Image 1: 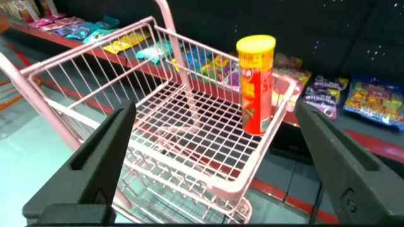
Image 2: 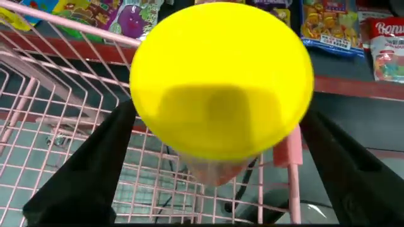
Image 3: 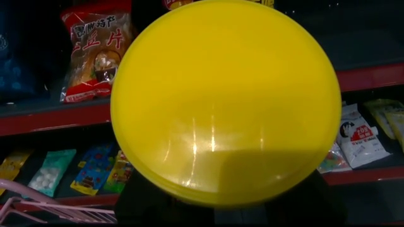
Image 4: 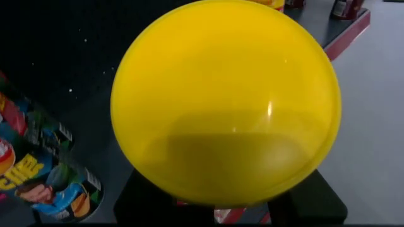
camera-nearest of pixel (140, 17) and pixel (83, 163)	pixel (83, 163)
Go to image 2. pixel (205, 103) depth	74 millimeters
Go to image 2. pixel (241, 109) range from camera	73 millimeters
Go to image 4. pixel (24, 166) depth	186 millimeters
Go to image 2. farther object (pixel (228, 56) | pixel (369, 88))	pixel (369, 88)
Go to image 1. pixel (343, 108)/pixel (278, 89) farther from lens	pixel (343, 108)
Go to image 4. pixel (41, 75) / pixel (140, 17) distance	231 millimeters
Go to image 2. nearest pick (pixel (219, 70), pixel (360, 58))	pixel (219, 70)
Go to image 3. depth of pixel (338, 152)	693 millimeters
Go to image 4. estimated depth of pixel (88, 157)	341 millimeters
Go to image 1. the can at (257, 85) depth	402 millimeters
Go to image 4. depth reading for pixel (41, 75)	384 millimeters
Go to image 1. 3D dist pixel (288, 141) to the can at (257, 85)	714 millimeters
